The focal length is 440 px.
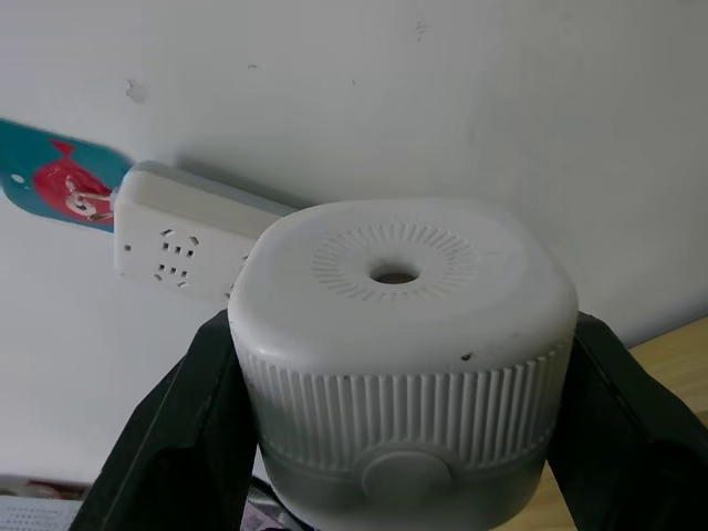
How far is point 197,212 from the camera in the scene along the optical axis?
0.192 m

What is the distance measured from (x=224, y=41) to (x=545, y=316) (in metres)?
0.162

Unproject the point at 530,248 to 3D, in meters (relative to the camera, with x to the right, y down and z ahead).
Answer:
(0.032, -0.003, 0.077)

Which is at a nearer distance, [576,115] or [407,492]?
[407,492]

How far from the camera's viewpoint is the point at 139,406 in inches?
2.48

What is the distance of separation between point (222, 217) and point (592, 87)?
16.7cm

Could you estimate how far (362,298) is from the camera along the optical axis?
0.224 feet

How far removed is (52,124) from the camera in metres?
0.191

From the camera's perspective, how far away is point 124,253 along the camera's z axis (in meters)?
0.204

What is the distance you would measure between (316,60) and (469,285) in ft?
0.455

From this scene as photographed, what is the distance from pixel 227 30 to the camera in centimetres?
16.4

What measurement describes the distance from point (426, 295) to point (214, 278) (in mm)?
169

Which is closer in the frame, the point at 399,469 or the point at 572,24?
the point at 399,469

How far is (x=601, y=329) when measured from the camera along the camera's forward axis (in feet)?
0.246

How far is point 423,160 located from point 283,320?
15.9 cm

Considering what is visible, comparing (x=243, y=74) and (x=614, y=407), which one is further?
(x=243, y=74)

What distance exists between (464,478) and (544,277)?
0.034m

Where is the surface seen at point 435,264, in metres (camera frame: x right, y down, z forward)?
(0.015, 0.000, 0.077)

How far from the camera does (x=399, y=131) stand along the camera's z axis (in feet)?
0.638

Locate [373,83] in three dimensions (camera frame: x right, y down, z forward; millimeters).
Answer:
(9, -76, 179)

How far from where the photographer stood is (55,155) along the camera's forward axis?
20.3 centimetres
